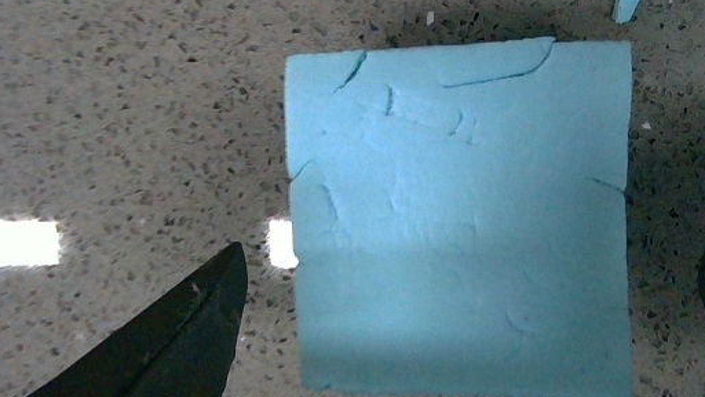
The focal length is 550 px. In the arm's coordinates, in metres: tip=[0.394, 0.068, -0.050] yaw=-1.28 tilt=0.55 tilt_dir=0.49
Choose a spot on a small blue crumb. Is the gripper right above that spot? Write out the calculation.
Small blue crumb: at (628, 0)
Going straight down, the gripper lands at: (460, 258)
Gap right in the image ≈ 0.039 m
Gap up in the image ≈ 0.056 m
Image right, in the arm's axes = (cos(yaw), sin(yaw)) = (cos(-1.28), sin(-1.28)) = (0.287, -0.958)
Image up, in the arm's axes = (-sin(yaw), cos(yaw)) = (0.958, 0.287)
Move = gap right × image right + gap up × image up = 0.039 × (0.287, -0.958) + 0.056 × (0.958, 0.287) = (0.065, -0.021) m
Target = tip + move = (0.394, 0.068) + (0.065, -0.021) = (0.459, 0.047) m
Length of the move = √(0.065² + (-0.021)²) = 0.068 m
Lined up (within 0.02 m)? 0.068 ≥ 0.02, so no
